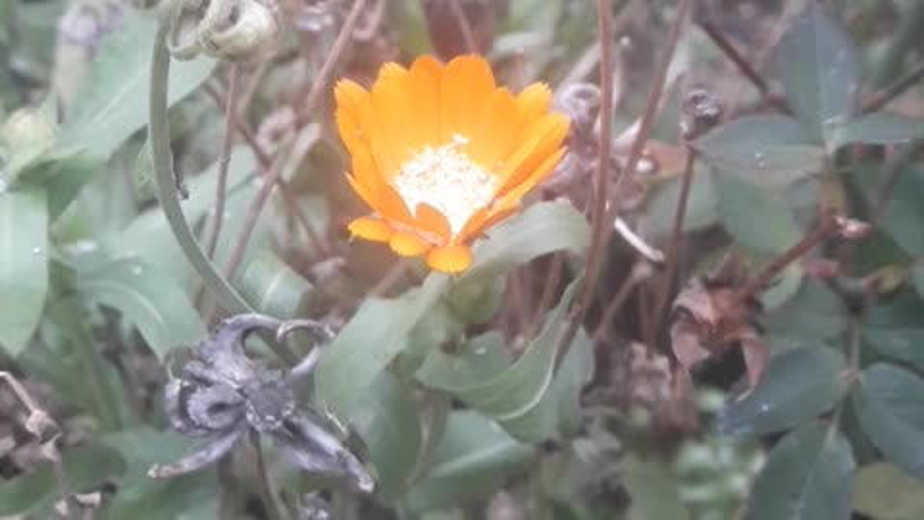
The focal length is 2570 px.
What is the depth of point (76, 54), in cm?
60.9
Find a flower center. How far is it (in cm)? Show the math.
Pixel: (445, 183)
Opposite edges: (399, 170), (493, 197)
Apparent span = √((493 − 399)² + (197 − 170)²) = 98 px
True span ≈ 2.0 cm
Depth = focal length × true span ÷ apparent span = 2570 × 2.0 ÷ 98 = 52.4 cm
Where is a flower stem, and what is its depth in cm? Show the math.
Pixel: (172, 189)
Opposite edges: (160, 24), (283, 359)
Apparent span = √((283 − 160)² + (359 − 24)²) = 357 px
True span ≈ 6.5 cm
Depth = focal length × true span ÷ apparent span = 2570 × 6.5 ÷ 357 = 46.8 cm
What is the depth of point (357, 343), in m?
0.48
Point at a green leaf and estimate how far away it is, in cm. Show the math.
Pixel: (509, 384)
Opposite edges: (434, 388), (576, 345)
Apparent span = √((576 − 434)² + (388 − 345)²) = 148 px
True span ≈ 2.9 cm
Depth = focal length × true span ÷ apparent span = 2570 × 2.9 ÷ 148 = 50.4 cm
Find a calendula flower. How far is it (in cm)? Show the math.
Pixel: (443, 155)
Opposite edges: (353, 187), (561, 114)
Apparent span = √((561 − 353)² + (187 − 114)²) = 220 px
True span ≈ 4.3 cm
Depth = focal length × true span ÷ apparent span = 2570 × 4.3 ÷ 220 = 50.2 cm
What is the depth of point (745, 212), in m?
0.55
